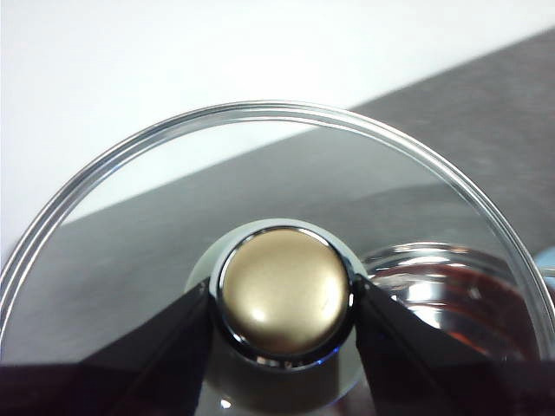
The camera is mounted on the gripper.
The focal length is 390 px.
**What depth would a depth sensor at the camera report for the spot at (46, 93)?**
627 mm

**Tell me the distance from the camera to the spot at (540, 141).**
649 mm

**Can you tell if the spot at (270, 111) is closer to the camera than the spot at (29, 190)?**
Yep

**Which is further off, the spot at (309, 49) or the spot at (535, 320)?**
The spot at (309, 49)

**Tell me how far into the scene the spot at (179, 302) sits, measured from the camera.**
110 mm

**How far apart are the spot at (535, 320) and the spot at (46, 93) in real space, point to point?**
707 mm

